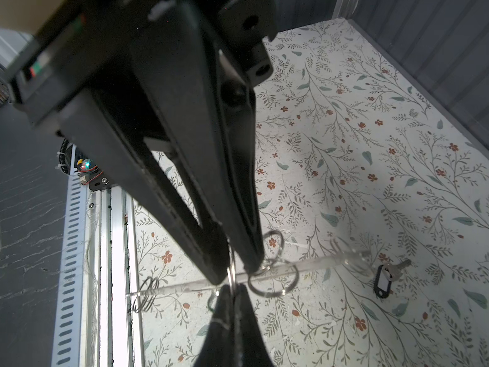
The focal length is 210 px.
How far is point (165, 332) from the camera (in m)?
0.315
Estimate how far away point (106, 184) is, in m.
0.429
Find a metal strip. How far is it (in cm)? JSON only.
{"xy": [66, 340], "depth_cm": 31.5}
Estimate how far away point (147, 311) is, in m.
0.329
